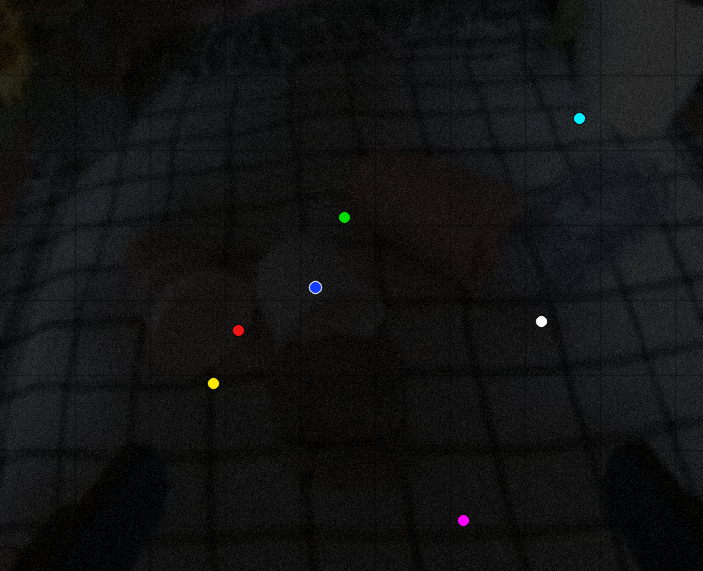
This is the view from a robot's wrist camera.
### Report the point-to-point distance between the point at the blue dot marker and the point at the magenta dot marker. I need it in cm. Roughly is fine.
16 cm

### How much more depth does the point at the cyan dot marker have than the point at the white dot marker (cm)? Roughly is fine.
12 cm

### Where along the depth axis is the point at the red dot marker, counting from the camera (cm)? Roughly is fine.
36 cm

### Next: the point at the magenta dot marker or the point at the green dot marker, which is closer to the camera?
the point at the magenta dot marker

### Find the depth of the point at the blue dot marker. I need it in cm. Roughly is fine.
31 cm

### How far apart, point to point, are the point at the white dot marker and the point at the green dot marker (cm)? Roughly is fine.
17 cm

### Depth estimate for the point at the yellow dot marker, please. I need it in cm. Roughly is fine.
35 cm

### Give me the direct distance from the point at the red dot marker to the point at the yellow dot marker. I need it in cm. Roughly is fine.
4 cm

